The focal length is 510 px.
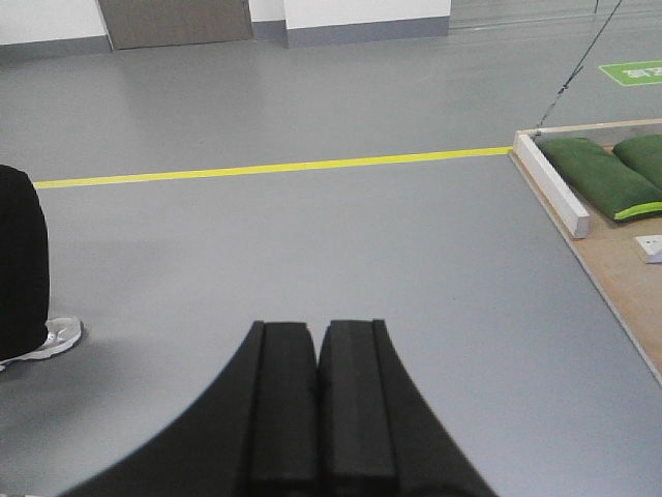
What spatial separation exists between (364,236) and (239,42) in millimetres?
2220

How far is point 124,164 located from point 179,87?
81.8cm

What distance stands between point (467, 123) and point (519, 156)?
1.226ft

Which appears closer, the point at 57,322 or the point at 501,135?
the point at 57,322

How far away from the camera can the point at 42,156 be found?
7.319 feet

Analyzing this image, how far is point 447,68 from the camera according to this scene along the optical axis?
262.8 cm

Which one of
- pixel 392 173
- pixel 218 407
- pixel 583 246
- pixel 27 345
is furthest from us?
pixel 392 173

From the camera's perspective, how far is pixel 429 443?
0.301 ft

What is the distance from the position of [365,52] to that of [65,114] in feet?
5.380

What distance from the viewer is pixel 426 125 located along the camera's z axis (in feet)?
7.030

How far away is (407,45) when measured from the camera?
117.43 inches

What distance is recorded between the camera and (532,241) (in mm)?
1485

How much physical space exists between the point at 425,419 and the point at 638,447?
112.4 centimetres

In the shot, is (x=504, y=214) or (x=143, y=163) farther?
(x=143, y=163)

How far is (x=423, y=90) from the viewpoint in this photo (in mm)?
2443

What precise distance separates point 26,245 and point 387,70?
6.732 feet

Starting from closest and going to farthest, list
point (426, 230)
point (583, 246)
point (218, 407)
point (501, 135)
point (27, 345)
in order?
point (218, 407) → point (27, 345) → point (583, 246) → point (426, 230) → point (501, 135)

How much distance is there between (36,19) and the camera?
3316 mm

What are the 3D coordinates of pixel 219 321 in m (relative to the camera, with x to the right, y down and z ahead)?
(-0.256, 0.252, 1.343)

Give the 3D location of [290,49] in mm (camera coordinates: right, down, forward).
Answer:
(-168, -1070, 3124)

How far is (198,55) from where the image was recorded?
318.2cm

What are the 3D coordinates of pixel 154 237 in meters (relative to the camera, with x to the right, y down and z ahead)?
(-0.530, 0.040, 1.670)

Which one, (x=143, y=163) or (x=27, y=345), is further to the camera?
(x=143, y=163)
